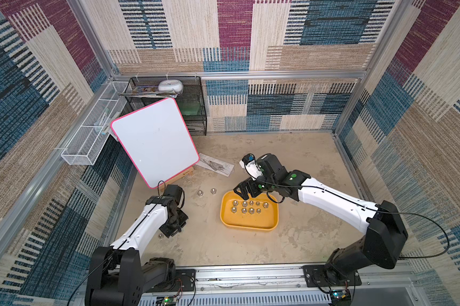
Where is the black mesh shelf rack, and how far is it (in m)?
(145, 92), 0.927 m
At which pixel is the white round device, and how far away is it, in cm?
(174, 86), 90.2 cm
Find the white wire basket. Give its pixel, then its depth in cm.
(83, 148), 71.2 cm
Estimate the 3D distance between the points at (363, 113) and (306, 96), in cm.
29.0
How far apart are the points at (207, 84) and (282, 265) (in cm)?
87.5
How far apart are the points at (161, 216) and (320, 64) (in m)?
0.927
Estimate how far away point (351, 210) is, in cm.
47.3
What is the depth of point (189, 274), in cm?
75.3
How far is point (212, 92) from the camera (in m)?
1.056
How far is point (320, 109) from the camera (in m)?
1.154
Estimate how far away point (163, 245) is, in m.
0.832
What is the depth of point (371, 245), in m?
0.439
